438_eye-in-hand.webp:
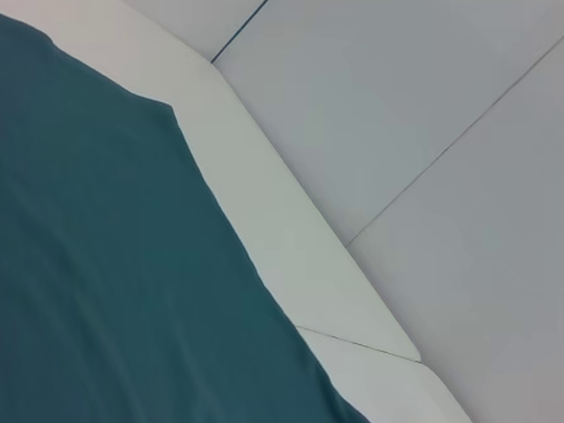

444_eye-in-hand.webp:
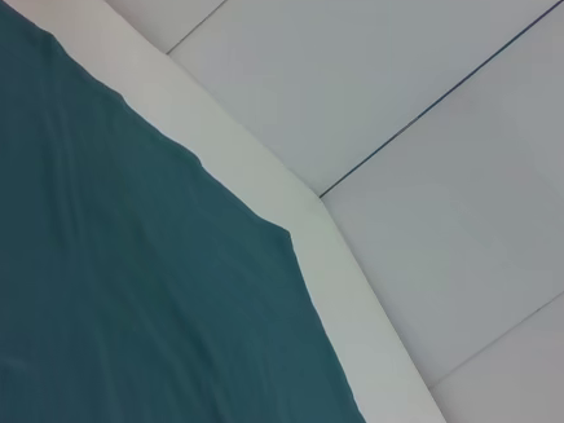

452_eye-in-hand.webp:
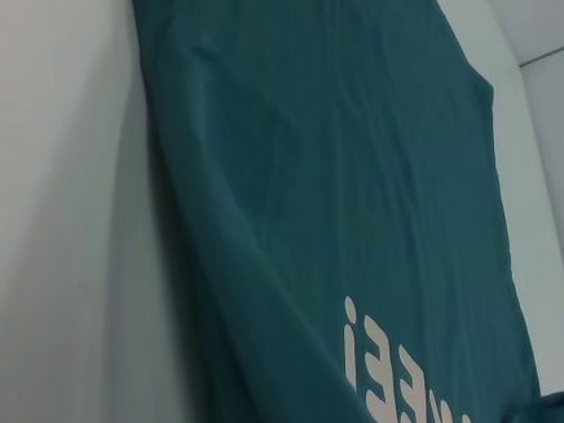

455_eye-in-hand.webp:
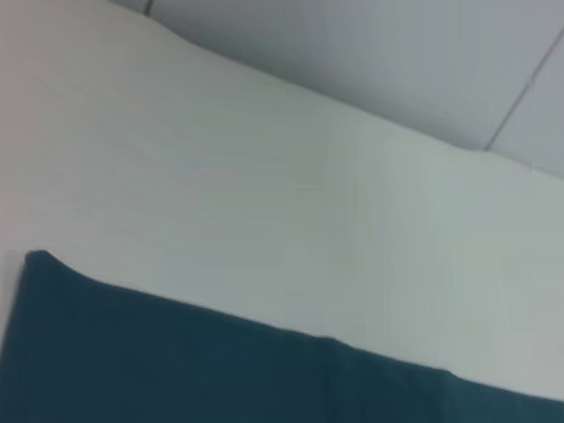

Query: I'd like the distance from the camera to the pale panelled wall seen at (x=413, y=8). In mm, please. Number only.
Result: 777
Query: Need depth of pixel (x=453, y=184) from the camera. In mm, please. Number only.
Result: 759
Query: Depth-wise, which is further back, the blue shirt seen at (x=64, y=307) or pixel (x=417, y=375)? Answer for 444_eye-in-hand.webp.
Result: pixel (x=417, y=375)
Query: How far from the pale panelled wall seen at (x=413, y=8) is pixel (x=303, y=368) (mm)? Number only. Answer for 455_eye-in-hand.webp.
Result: 450
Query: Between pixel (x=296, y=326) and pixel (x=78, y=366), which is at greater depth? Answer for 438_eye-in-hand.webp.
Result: pixel (x=296, y=326)
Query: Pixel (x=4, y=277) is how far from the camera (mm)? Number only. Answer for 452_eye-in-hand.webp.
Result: 200
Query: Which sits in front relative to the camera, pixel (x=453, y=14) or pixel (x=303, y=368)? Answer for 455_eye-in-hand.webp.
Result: pixel (x=303, y=368)
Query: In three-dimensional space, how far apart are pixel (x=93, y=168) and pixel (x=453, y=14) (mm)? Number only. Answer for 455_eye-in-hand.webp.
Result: 423
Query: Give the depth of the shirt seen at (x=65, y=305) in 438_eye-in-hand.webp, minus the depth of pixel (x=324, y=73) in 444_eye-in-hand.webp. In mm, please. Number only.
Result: -706
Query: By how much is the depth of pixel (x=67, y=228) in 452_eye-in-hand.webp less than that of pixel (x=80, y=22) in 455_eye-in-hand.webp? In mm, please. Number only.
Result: 475
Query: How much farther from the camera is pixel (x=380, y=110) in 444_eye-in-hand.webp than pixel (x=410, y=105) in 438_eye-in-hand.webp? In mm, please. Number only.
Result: 208
